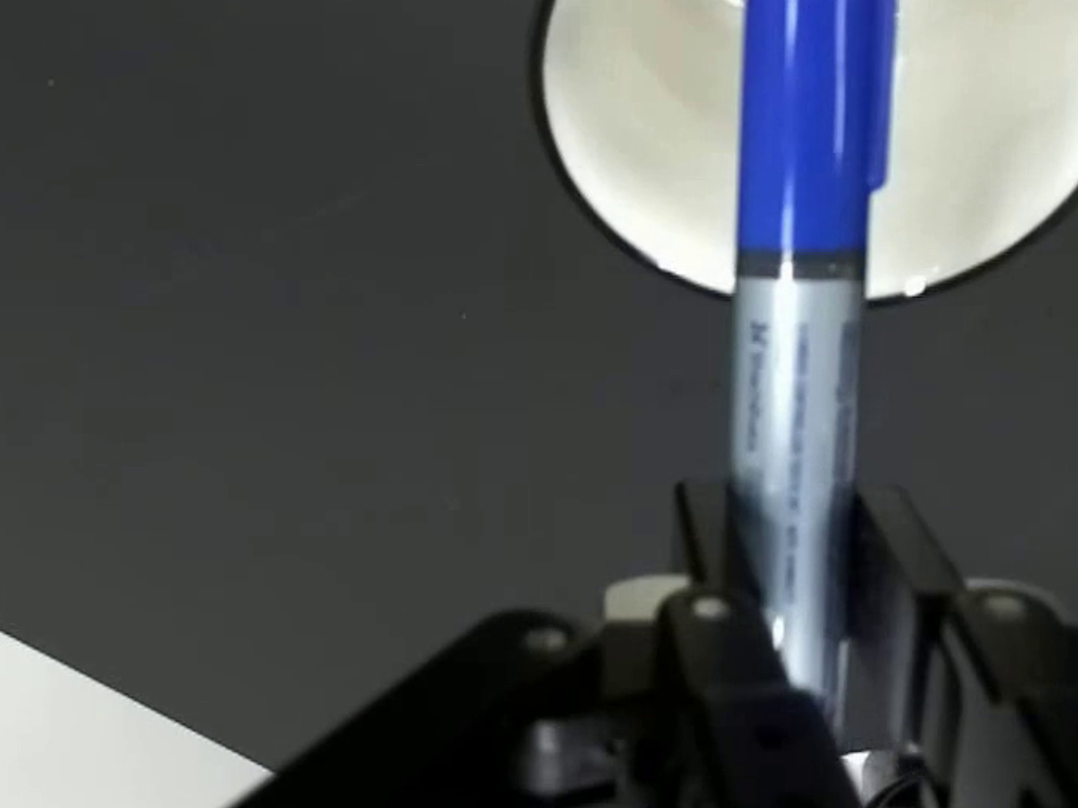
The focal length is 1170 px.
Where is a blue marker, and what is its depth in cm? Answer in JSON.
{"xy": [817, 3], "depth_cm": 14.3}
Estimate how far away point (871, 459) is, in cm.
40.1
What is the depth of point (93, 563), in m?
0.523
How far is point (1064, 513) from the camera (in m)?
0.413
